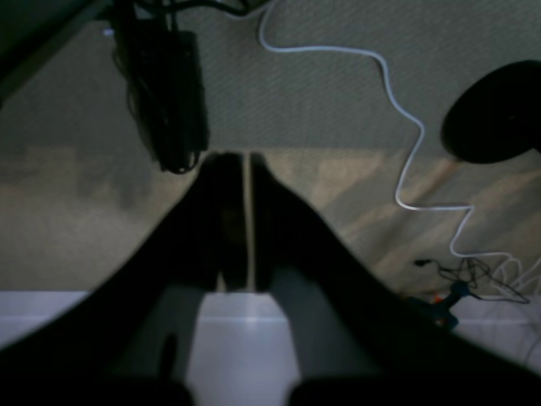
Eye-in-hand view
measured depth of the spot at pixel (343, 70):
61 cm
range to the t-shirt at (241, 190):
not found
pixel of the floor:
(40, 226)
